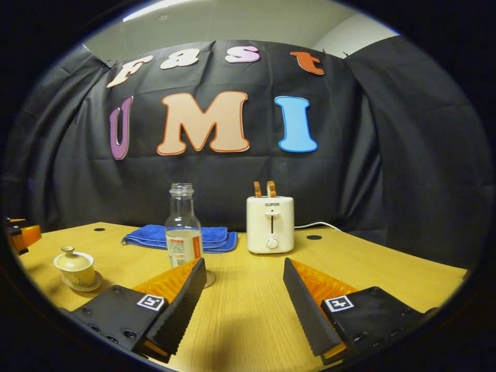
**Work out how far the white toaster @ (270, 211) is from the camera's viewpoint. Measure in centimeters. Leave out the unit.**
39.0

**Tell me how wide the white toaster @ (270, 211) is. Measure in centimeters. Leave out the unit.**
11.9

